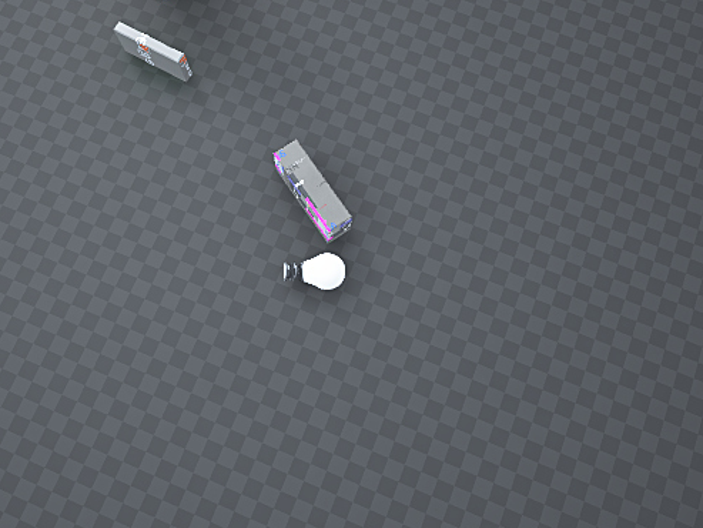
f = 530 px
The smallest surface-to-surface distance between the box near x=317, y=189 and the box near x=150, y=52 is 4.1 in.
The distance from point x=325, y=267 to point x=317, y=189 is 2.2 in.
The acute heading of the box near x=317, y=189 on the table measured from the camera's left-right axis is 55 deg.
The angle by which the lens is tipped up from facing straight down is 14 deg.
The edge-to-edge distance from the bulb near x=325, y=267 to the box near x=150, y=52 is 6.6 in.
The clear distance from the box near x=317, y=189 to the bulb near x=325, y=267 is 0.4 in.
